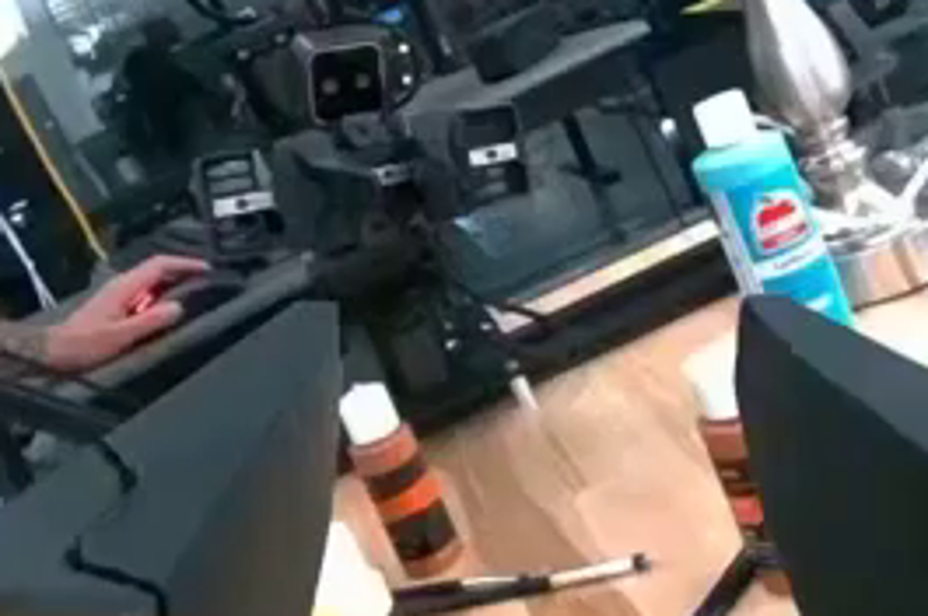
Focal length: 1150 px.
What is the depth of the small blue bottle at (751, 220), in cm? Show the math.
Physical span ~ 4.6 cm
Edge pixels: (722, 233), (806, 199)
Span in pixels = sqrt((806 - 722)**2 + (233 - 199)**2) = 91 px
Depth = focal length * physical span / span in pixels = 1150 * 4.6 / 91 = 58.1 cm
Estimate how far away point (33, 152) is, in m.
3.467
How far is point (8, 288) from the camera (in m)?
3.485
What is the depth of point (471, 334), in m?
0.793
